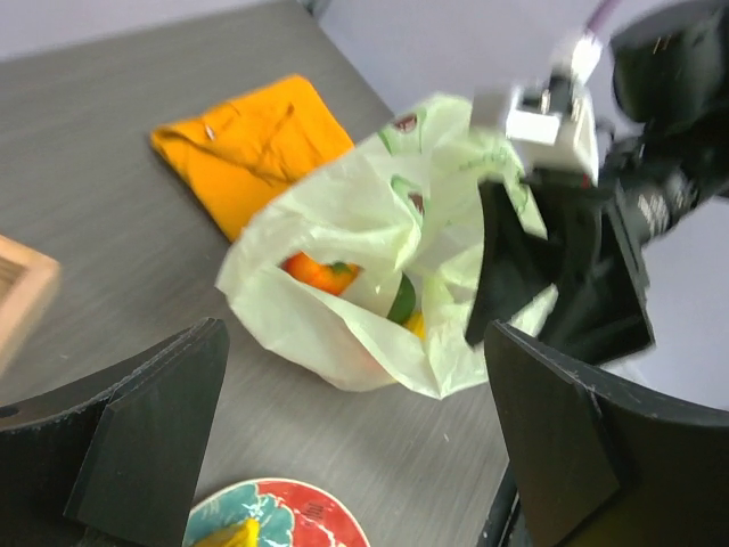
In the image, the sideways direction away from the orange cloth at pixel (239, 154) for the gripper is right.
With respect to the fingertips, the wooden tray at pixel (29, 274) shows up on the left side of the frame.
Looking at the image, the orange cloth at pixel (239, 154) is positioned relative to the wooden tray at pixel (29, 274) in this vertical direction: up.
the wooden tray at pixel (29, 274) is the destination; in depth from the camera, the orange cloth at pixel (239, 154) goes closer
